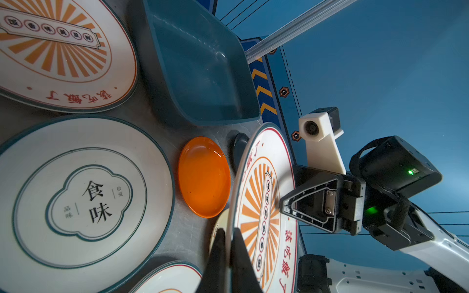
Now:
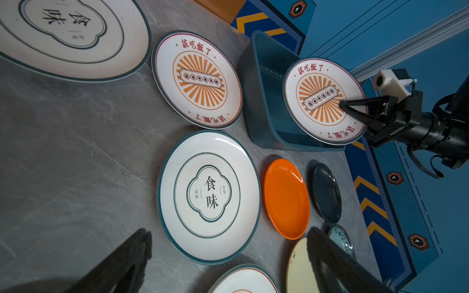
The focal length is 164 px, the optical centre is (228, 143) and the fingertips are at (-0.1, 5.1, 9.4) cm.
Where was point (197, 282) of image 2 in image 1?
out of view
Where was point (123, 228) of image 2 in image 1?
out of view
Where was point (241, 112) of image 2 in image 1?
[138, 85]
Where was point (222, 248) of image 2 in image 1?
[120, 267]
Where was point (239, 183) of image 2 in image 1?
[143, 176]
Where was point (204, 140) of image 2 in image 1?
[72, 130]
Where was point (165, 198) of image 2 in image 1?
out of view
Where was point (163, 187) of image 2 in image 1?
out of view
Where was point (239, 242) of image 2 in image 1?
[146, 249]
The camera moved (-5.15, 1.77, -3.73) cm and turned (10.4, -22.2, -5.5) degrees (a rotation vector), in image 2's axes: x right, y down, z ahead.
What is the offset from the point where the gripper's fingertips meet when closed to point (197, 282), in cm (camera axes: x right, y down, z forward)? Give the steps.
Match in image 1: out of view, so can't triangulate
Depth ≈ 21.6 cm
Right of the camera ≈ -4.2 cm
Down from the camera ≈ 17.1 cm
From the fingertips = (right, down, depth) - fingertips = (-4.2, 17.1, 21.6) - (-0.1, 5.1, 9.4) = (-4.1, 12.0, 12.2) cm
Would closing now pinch that exact spot? no
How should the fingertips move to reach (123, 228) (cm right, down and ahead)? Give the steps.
Match in image 1: out of view, so can't triangulate
Depth ≈ 18.5 cm
Right of the camera ≈ -11.9 cm
Down from the camera ≈ 8.9 cm
From the fingertips = (right, down, depth) - fingertips = (-11.9, 8.9, 18.5) - (-0.1, 5.1, 9.4) = (-11.8, 3.8, 9.1) cm
Would closing now pinch that exact spot? no
